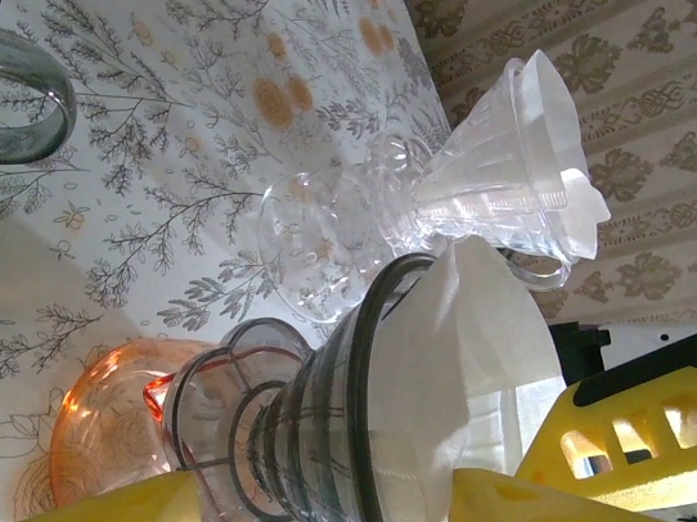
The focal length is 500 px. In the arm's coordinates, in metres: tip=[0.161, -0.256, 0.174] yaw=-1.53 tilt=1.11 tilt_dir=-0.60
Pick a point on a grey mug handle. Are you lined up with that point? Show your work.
Grey mug handle: at (16, 97)
Spot straight below the gripper: (6, 493)
Gap right in the picture ≈ -0.029 m
Gap up in the picture ≈ 0.170 m
Picture right, in the arm's axes = (cos(yaw), sin(yaw)) = (cos(-1.53), sin(-1.53)) = (0.041, -0.999)
Picture up, in the arm's axes = (-sin(yaw), cos(yaw)) = (0.999, 0.041)
Move = gap right · picture right + gap up · picture up = -0.029 · (0.041, -0.999) + 0.170 · (0.999, 0.041) = (0.169, 0.036) m
Target = tip + move = (0.161, -0.256) + (0.169, 0.036) = (0.330, -0.220) m
Distance to move = √(0.169² + 0.036²) = 0.173 m
Lined up (within 0.02 m)? 0.173 ≥ 0.02, so no
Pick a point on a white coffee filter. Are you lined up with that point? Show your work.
White coffee filter: at (466, 347)
Spot straight below the gripper: (6, 493)
Gap right in the picture ≈ 0.026 m
Gap up in the picture ≈ 0.030 m
Picture right, in the arm's axes = (cos(yaw), sin(yaw)) = (cos(-1.53), sin(-1.53)) = (0.041, -0.999)
Picture up, in the arm's axes = (-sin(yaw), cos(yaw)) = (0.999, 0.041)
Move = gap right · picture right + gap up · picture up = 0.026 · (0.041, -0.999) + 0.030 · (0.999, 0.041) = (0.031, -0.025) m
Target = tip + move = (0.161, -0.256) + (0.031, -0.025) = (0.192, -0.281) m
Distance to move = √(0.031² + (-0.025)²) = 0.040 m
Lined up (within 0.02 m)? 0.040 ≥ 0.02, so no
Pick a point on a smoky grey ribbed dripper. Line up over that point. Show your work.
Smoky grey ribbed dripper: at (298, 437)
Spot straight below the gripper: (6, 493)
Gap right in the picture ≈ 0.021 m
Gap up in the picture ≈ 0.013 m
Picture right, in the arm's axes = (cos(yaw), sin(yaw)) = (cos(-1.53), sin(-1.53)) = (0.041, -0.999)
Picture up, in the arm's axes = (-sin(yaw), cos(yaw)) = (0.999, 0.041)
Move = gap right · picture right + gap up · picture up = 0.021 · (0.041, -0.999) + 0.013 · (0.999, 0.041) = (0.014, -0.020) m
Target = tip + move = (0.161, -0.256) + (0.014, -0.020) = (0.175, -0.276) m
Distance to move = √(0.014² + (-0.020)²) = 0.024 m
Lined up to begin with (within 0.02 m)? 0.024 ≥ 0.02, so no
